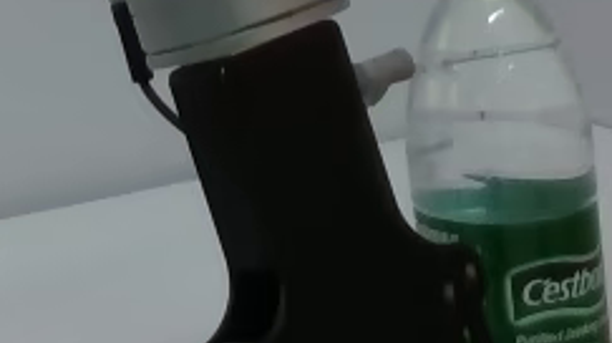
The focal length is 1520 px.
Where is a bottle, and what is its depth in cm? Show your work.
Pixel: (507, 192)
Edge pixels: (413, 201), (593, 183)
Size in pixels = √((593 − 413)² + (201 − 183)²) = 181 px
Actual size ≈ 5.8 cm
Distance from the camera = focal length × actual size ÷ size in pixels = 1520 × 5.8 ÷ 181 = 48.7 cm
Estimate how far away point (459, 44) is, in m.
0.491
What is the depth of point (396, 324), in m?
0.385
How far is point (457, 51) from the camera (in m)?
0.492
